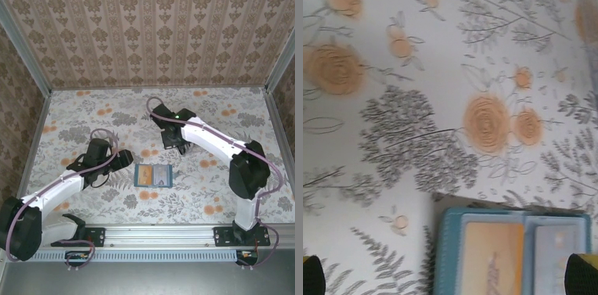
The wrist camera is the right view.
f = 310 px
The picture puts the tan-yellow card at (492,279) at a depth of nineteen centimetres.
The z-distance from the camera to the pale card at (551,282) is twenty-two centimetres.
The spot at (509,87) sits twenty-three centimetres from the camera.
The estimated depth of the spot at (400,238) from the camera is seventeen centimetres.
